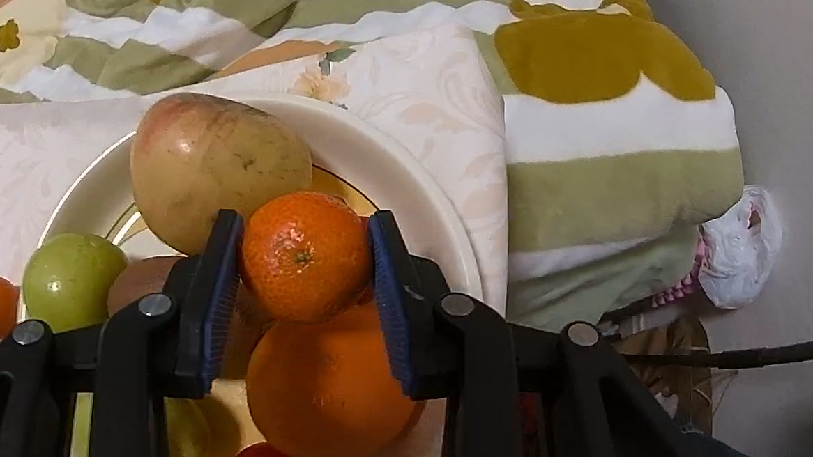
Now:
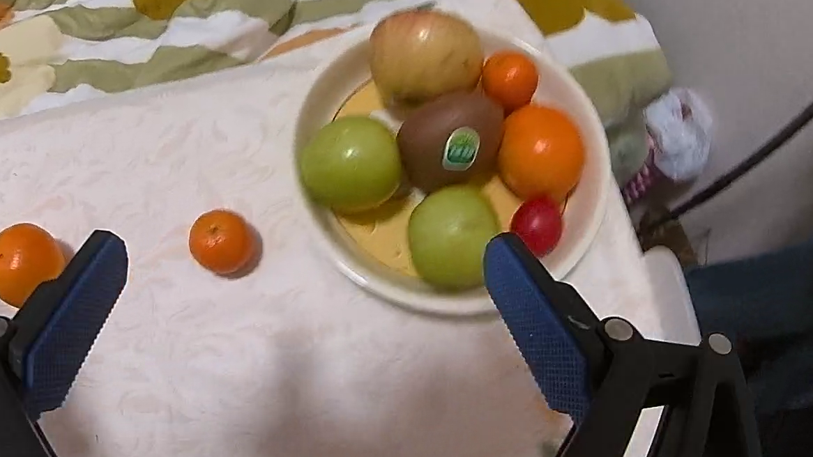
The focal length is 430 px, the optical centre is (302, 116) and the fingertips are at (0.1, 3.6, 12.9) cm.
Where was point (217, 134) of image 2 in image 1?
[44, 186]
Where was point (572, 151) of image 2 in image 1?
[369, 414]
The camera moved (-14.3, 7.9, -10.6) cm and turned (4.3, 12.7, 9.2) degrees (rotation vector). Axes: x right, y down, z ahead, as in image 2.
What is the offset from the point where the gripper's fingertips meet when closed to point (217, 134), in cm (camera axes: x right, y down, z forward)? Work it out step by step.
Same point in image 1: (44, 186)
Lens distortion: too large to triangulate
Estimated depth ≈ 30.0 cm
Right of the camera ≈ -6.1 cm
Down from the camera ≈ 1.3 cm
Offset = (right, down, depth) − fingertips = (-6.1, 1.3, 30.0) − (0.1, 3.6, 12.9) = (-6.2, -2.3, 17.1) cm
Would the fingertips close on that exact spot? no
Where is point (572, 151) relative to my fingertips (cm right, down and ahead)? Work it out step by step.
Same point in image 1: (369, 414)
Lens distortion: too large to triangulate
Estimated depth ≈ 20.6 cm
Right of the camera ≈ 15.1 cm
Down from the camera ≈ 1.9 cm
Offset = (right, down, depth) − fingertips = (15.1, 1.9, 20.6) − (0.1, 3.6, 12.9) = (15.0, -1.7, 7.7) cm
Would the fingertips close on that exact spot? no
